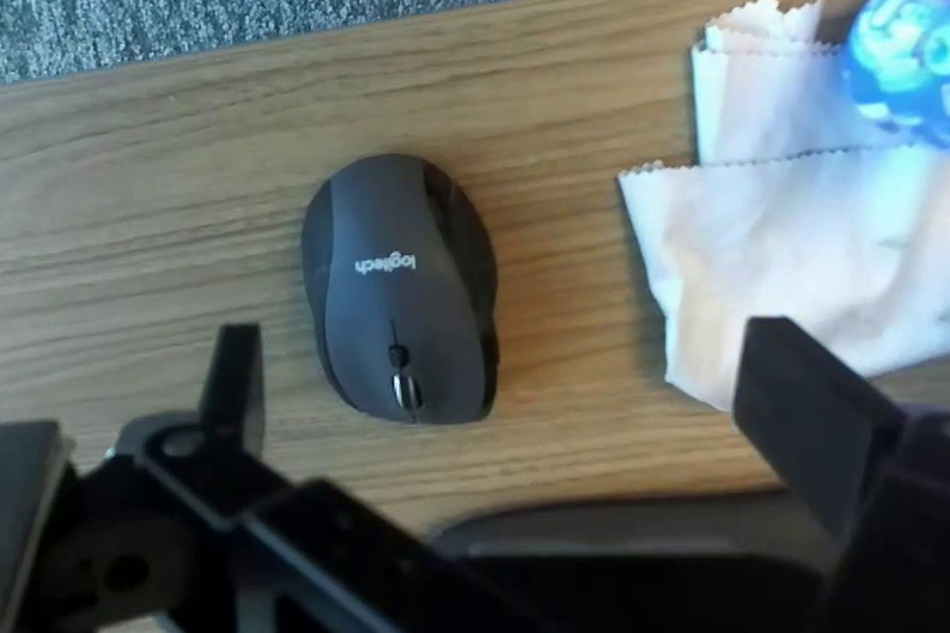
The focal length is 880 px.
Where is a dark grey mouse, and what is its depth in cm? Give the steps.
Position in the image: (400, 293)
Opposite edges: (397, 154), (401, 421)
Apparent size = √((401 - 397)² + (421 - 154)²) = 267 px
Actual size ≈ 9.3 cm
Distance = focal length · actual size / apparent size = 880 · 9.3 / 267 = 30.7 cm
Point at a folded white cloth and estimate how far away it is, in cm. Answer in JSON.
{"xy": [815, 249], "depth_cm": 29.4}
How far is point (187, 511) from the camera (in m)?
0.105
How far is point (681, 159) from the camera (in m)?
0.303
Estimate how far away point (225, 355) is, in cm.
14.2
